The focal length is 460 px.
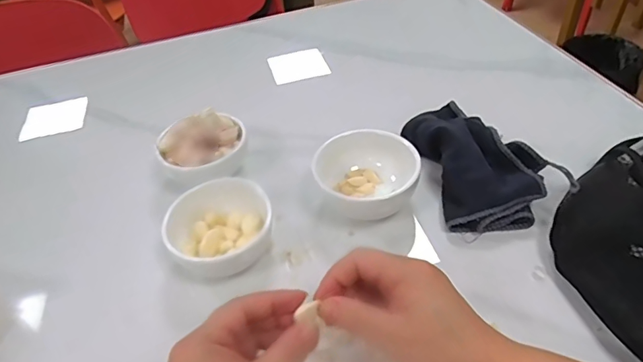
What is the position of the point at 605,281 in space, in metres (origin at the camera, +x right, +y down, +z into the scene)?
(0.206, 0.073, 0.333)

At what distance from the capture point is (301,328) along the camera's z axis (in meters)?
0.283

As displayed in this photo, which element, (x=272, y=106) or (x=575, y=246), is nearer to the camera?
(x=575, y=246)

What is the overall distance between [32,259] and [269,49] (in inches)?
17.48

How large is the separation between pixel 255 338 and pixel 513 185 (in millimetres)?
256

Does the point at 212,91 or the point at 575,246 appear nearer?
the point at 575,246

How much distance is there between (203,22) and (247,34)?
0.637 m

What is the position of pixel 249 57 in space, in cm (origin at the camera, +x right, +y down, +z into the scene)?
(-11.5, -19.5, 72.8)

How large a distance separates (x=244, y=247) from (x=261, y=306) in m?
0.120

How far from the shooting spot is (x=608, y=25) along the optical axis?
1616mm

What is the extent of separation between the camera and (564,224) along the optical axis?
0.368m

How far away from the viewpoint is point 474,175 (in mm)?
413

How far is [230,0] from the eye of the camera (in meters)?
1.252

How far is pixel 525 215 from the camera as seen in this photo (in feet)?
1.307

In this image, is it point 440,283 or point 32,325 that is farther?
point 32,325

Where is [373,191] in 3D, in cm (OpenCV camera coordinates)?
(5.0, 1.0, 44.4)

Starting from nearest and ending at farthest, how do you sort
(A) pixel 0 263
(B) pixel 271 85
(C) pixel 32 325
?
1. (C) pixel 32 325
2. (A) pixel 0 263
3. (B) pixel 271 85

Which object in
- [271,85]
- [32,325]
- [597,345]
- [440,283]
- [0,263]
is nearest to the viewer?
[440,283]

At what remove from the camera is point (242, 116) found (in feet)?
2.457

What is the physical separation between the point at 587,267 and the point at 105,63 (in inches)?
26.40

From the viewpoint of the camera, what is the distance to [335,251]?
1.357 feet

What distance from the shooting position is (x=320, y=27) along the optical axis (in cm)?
69.8

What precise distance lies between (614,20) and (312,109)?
1.441m
